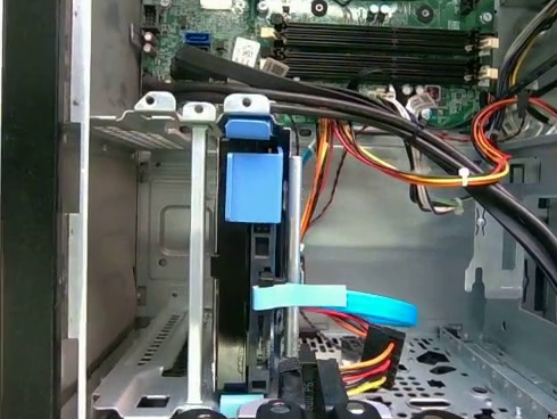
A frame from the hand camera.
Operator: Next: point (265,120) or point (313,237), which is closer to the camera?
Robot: point (265,120)
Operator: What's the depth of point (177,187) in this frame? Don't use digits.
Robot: thirty-two centimetres
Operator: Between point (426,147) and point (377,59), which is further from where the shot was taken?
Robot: point (377,59)
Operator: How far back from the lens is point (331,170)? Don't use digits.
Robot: thirty-three centimetres
